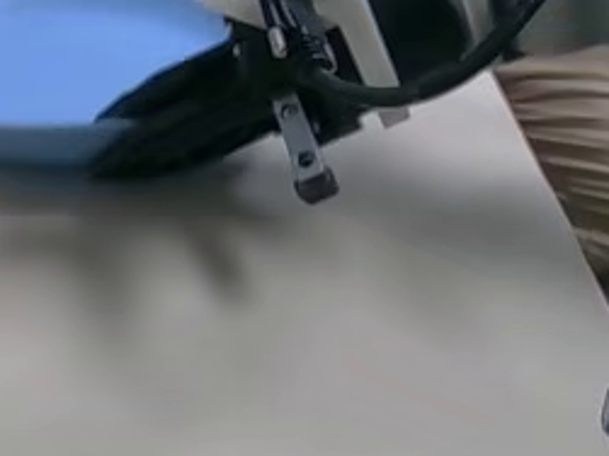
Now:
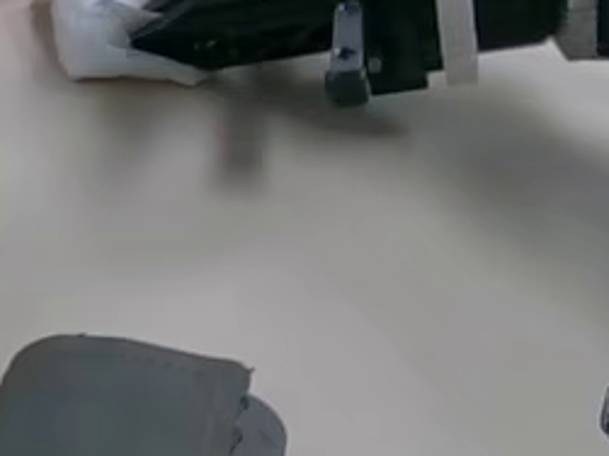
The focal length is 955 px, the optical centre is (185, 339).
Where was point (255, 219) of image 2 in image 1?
[14, 411]
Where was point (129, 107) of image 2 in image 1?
out of view
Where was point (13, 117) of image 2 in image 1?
out of view
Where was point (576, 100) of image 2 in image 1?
hidden
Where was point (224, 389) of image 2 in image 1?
out of view
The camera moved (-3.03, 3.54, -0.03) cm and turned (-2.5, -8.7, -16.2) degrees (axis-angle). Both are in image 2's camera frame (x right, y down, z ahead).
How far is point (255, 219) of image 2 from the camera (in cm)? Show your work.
Match in image 1: (14, 411)
Lens distortion: small
With the camera's turn undone = (14, 411) rotated by (2.5, 8.7, 16.2) degrees = (152, 339)
Parallax in y = 339 - 219 = 120 px
Pixels from centre = 339 - 339 = 0 px
Depth = (focal length · move down - pixels from centre · move ahead) / parallax = (955 · 3.54 - 0 · (-0.03)) / 120 = (3380.7 - 0) / 120 = 3380.7 / 120 = 28.2 cm
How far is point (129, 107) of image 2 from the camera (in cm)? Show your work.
Match in image 1: out of view, so can't triangulate
Depth ≈ 31.1 cm
